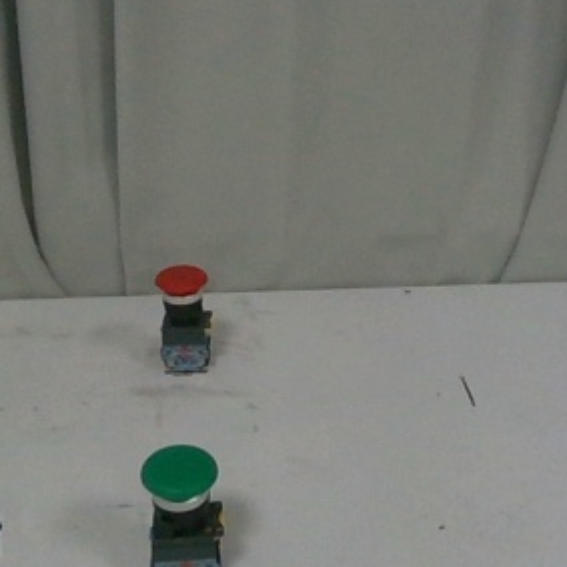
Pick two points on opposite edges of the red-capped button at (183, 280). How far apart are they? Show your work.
Real size: about 3.8 cm
Edge pixels: (155, 280), (207, 280)
Apparent size = 207 - 155 = 52 px
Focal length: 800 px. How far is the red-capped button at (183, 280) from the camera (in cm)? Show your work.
Depth = focal length * real size / apparent size = 800 * 3.8 / 52 = 58.5 cm
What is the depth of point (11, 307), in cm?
70.6
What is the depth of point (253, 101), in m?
0.600
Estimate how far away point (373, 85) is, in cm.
59.6
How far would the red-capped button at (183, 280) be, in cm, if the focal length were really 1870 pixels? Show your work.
Depth = focal length * real size / apparent size = 1870 * 3.8 / 52 = 136.7 cm
